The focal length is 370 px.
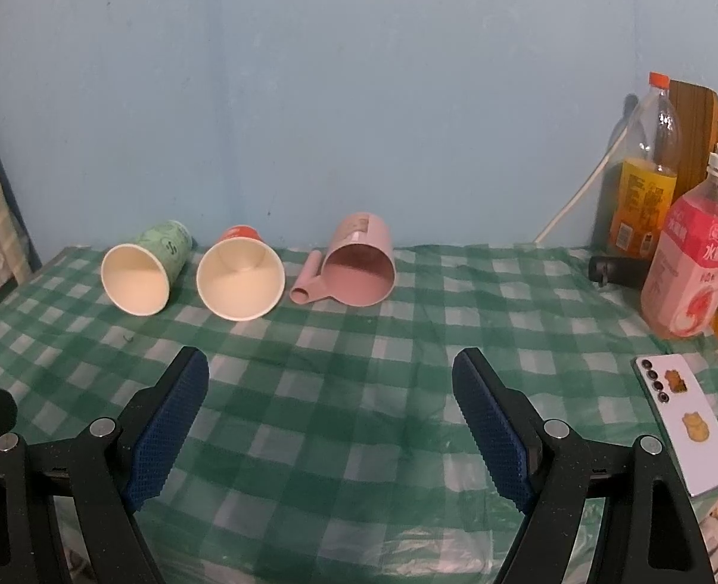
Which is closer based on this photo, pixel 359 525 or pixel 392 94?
pixel 359 525

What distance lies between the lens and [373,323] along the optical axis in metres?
0.363

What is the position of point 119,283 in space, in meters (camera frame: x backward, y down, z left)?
(-0.365, -0.004, 0.278)

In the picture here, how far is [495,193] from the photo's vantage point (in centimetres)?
45.4

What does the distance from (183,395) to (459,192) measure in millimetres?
437

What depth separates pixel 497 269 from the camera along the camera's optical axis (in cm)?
44.2

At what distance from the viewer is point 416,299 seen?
1.302 ft

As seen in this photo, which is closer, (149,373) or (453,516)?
(453,516)

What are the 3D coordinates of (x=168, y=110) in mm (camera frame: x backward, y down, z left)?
(-403, -241, 255)

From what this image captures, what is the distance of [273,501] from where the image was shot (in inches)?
8.18

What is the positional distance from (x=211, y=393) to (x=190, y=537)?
13.1 centimetres

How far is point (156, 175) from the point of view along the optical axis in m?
0.456

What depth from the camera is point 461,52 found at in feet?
1.167

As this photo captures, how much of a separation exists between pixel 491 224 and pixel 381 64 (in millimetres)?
255

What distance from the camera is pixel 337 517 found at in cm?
20.0

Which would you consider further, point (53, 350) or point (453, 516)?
point (53, 350)

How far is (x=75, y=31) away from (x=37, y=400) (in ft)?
1.696

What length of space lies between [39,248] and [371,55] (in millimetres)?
723

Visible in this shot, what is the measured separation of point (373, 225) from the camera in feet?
1.300

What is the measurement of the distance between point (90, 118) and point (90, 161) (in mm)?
73

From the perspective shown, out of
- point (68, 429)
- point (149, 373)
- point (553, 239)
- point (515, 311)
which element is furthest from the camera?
point (553, 239)

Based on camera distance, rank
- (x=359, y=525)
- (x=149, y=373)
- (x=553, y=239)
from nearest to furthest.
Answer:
(x=359, y=525), (x=149, y=373), (x=553, y=239)

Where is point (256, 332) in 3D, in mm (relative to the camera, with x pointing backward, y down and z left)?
(-352, 41, 100)
